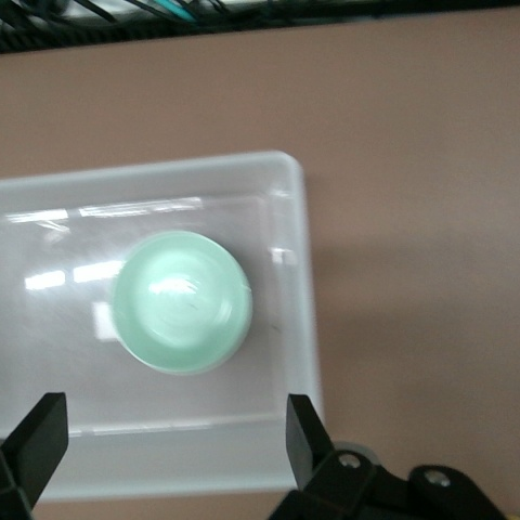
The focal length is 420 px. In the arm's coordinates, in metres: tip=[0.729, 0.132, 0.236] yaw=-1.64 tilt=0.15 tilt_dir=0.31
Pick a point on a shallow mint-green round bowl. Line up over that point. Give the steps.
Shallow mint-green round bowl: at (181, 306)
Going straight down, the gripper lands at: (206, 342)
Offset right in the picture ~ -0.022 m
Offset up in the picture ~ 0.035 m
Picture right, in the arm's axes = (cos(yaw), sin(yaw)) = (cos(-1.64), sin(-1.64)) = (-0.069, -0.998)
Picture up, in the arm's axes = (-sin(yaw), cos(yaw)) = (0.998, -0.069)
Move = offset right * picture right + offset up * picture up = -0.022 * (-0.069, -0.998) + 0.035 * (0.998, -0.069) = (0.036, 0.020) m
New position = tip + move = (0.729, 0.132) + (0.036, 0.020) = (0.765, 0.152) m
Distance to move = sqrt(0.036**2 + 0.020**2) = 0.041 m
Already lined up (within 0.02 m)? 0.041 >= 0.02, so no
